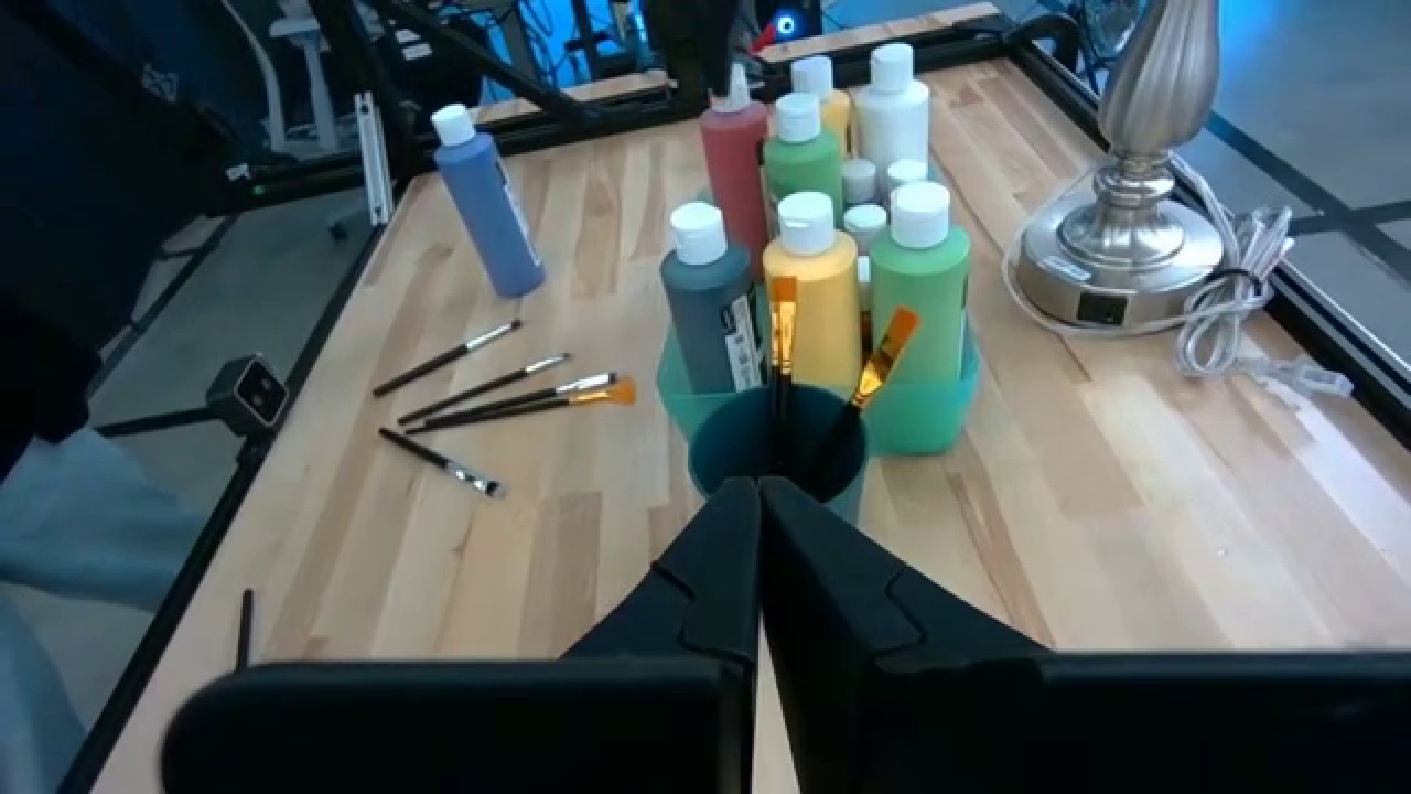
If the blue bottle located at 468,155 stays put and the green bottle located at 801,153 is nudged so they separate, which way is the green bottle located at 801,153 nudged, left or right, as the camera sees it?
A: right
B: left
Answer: A
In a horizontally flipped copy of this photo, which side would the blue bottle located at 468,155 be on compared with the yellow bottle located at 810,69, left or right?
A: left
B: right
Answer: B
